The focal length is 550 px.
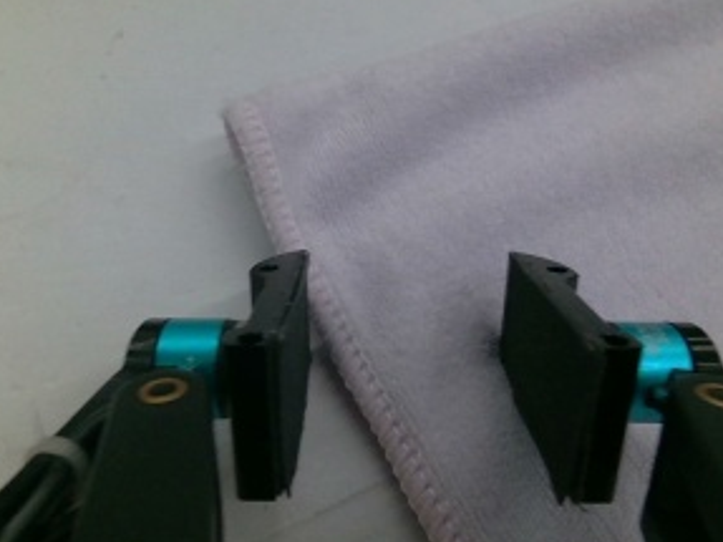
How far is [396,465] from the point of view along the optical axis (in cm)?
8.8

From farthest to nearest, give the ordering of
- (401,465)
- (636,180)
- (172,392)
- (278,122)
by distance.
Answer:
1. (636,180)
2. (278,122)
3. (401,465)
4. (172,392)

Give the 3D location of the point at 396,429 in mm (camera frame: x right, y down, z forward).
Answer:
(6, 25, 86)

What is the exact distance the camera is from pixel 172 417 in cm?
6.1

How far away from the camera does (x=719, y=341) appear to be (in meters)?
0.113

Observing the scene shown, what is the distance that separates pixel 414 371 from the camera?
9.3 cm

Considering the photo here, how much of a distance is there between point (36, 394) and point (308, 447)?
0.052 meters

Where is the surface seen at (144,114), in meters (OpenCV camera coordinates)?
(-0.056, -0.040, 0.141)

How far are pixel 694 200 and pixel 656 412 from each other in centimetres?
8.5

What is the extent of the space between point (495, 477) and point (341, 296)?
3.9 cm

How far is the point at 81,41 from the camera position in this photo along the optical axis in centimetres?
15.4

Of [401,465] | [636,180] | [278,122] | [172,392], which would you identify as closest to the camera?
[172,392]

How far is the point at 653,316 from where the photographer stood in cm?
10.7

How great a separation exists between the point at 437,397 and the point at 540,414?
1.7 cm

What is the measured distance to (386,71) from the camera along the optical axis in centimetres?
12.4

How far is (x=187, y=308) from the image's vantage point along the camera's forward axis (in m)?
0.113

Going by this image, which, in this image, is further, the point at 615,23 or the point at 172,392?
the point at 615,23

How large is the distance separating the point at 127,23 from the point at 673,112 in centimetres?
15.8

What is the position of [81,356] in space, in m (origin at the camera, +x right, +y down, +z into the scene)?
(-0.055, 0.017, 0.106)

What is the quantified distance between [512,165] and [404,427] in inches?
2.71

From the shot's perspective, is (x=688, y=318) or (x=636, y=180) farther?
(x=636, y=180)

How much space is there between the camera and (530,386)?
0.085m

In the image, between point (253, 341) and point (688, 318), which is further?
point (688, 318)
